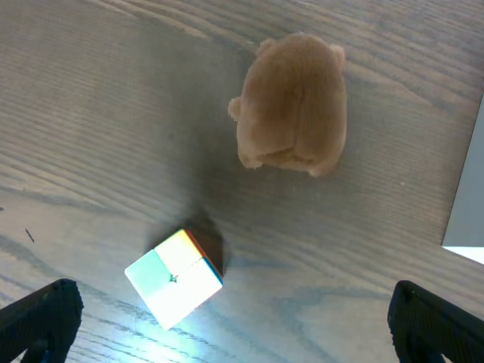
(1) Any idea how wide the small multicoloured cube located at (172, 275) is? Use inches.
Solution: about 2.0 inches
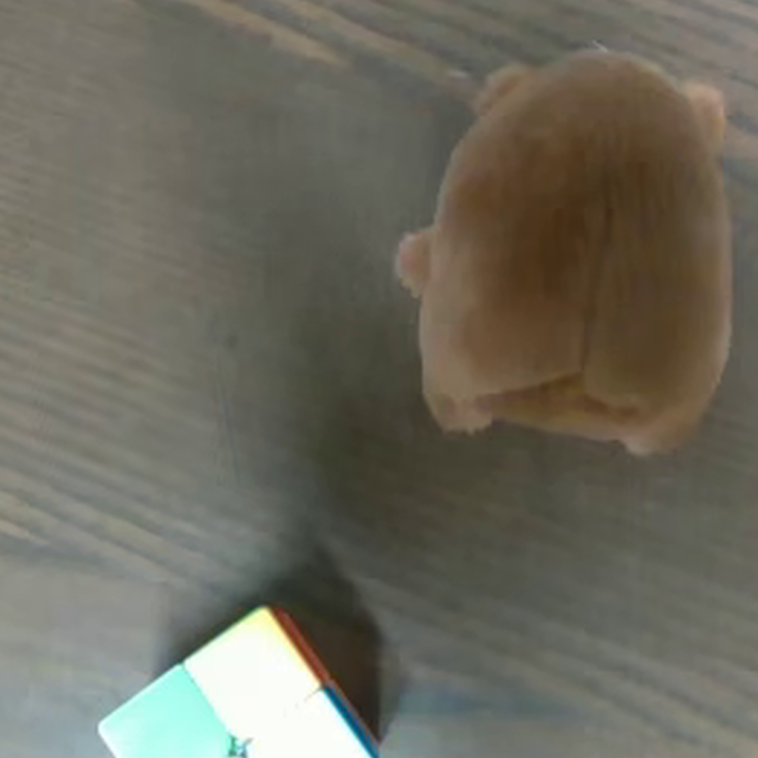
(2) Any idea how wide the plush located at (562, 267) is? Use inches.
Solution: about 3.9 inches
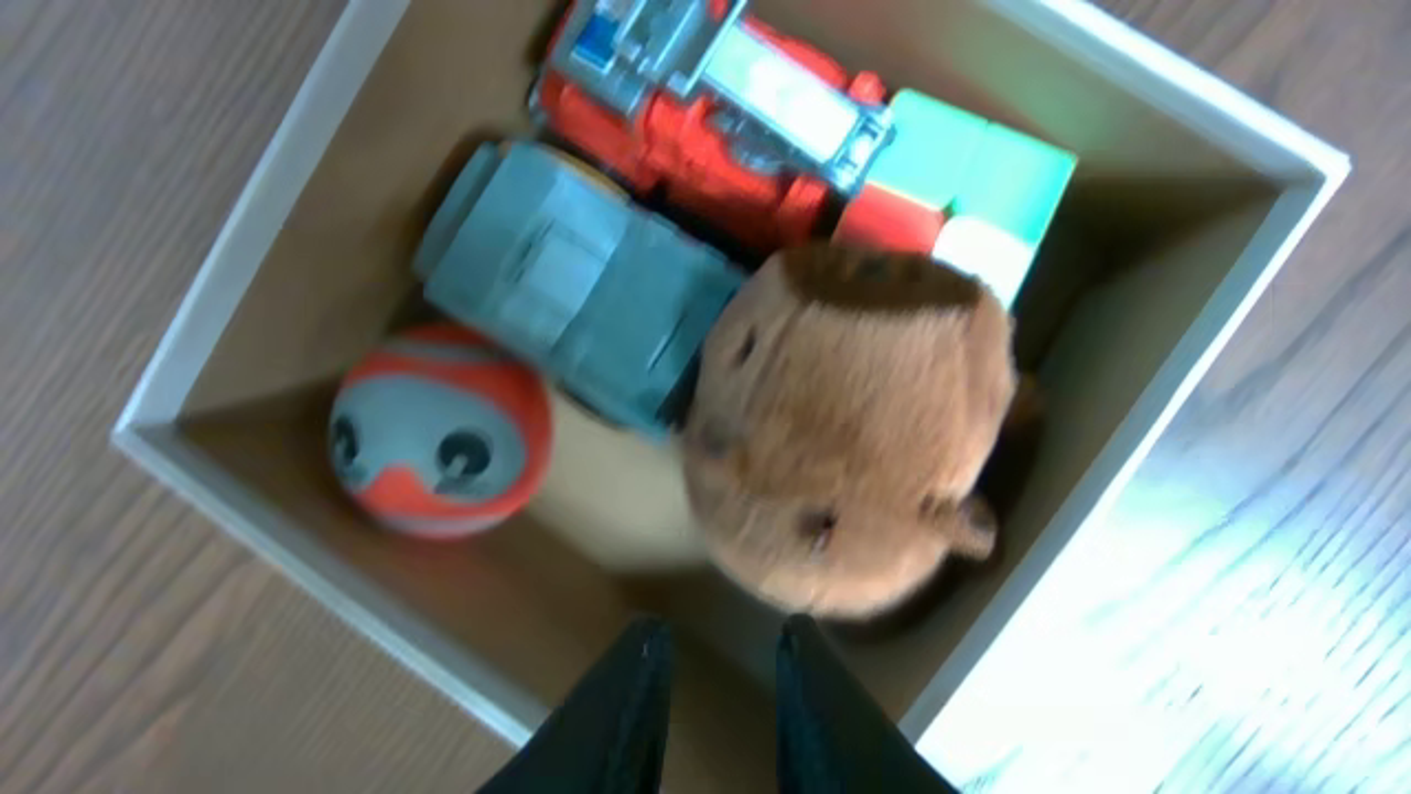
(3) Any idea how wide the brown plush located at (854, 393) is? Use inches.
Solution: about 2.4 inches
